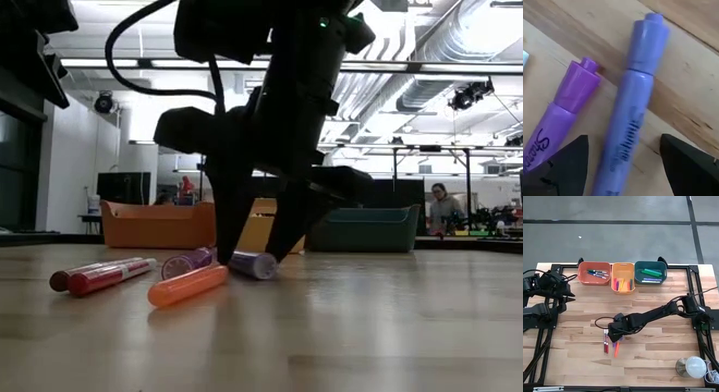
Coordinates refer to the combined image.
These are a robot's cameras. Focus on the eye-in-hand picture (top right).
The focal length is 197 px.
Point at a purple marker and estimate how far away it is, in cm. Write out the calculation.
Position in the image: (624, 136)
Opposite edges: (612, 112), (643, 120)
Size in the image = sqrt((643 - 612)**2 + (120 - 112)**2) = 32 px
True size ~ 1.6 cm
Depth = focal length * true size / size in the image = 197 * 1.6 / 32 = 9.9 cm
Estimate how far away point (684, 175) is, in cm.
7.9
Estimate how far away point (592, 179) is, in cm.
11.9
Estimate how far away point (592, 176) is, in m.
0.119
